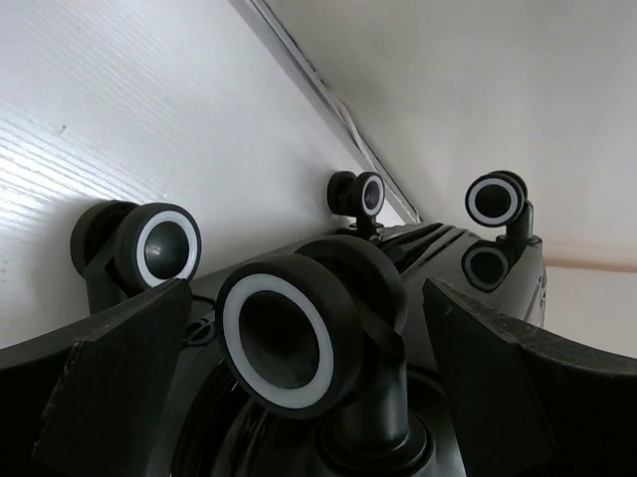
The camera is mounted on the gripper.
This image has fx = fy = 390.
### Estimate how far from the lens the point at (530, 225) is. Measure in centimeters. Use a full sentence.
Relative to the camera, the point at (530, 225) sits at a depth of 38.2cm.

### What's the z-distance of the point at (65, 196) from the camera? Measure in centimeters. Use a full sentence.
The range from the camera to the point at (65, 196) is 21.9cm.

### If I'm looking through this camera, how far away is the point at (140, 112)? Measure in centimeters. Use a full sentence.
The camera sees the point at (140, 112) at a depth of 25.3cm.

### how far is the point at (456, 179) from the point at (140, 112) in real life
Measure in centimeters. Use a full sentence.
The actual distance between the point at (140, 112) and the point at (456, 179) is close to 50.5cm.

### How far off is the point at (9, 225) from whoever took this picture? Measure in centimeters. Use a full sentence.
Relative to the camera, the point at (9, 225) sits at a depth of 19.7cm.

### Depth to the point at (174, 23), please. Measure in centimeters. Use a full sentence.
The point at (174, 23) lies at roughly 26.9cm from the camera.

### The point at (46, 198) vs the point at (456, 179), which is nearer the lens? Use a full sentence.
Between the point at (46, 198) and the point at (456, 179), the lens is nearest to the point at (46, 198).

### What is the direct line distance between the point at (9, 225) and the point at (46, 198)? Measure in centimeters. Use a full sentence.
The point at (9, 225) and the point at (46, 198) sit about 2.2cm from each other.

